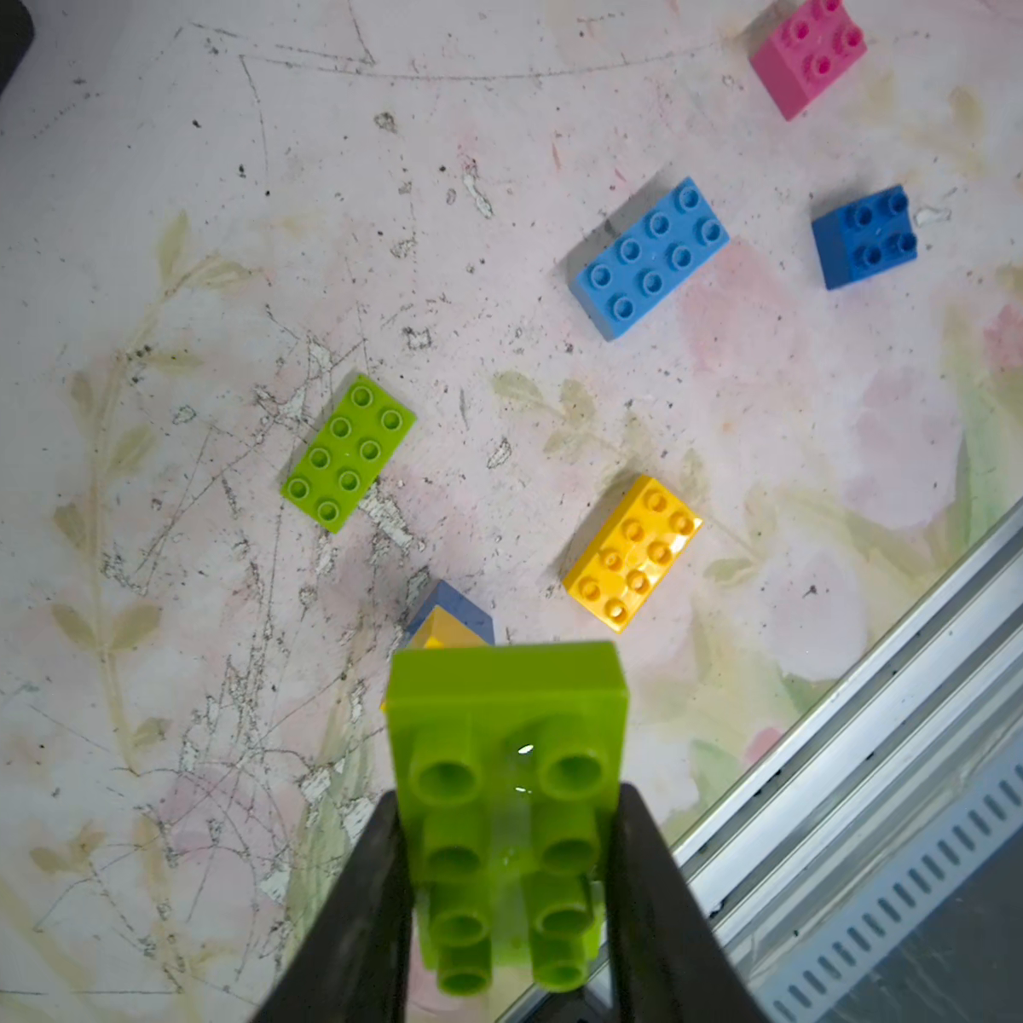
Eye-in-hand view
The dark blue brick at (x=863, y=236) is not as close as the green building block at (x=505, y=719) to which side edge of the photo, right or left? left
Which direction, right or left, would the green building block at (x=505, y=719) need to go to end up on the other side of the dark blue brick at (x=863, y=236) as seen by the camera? right
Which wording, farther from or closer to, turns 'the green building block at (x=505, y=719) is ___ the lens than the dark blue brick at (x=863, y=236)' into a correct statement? closer to
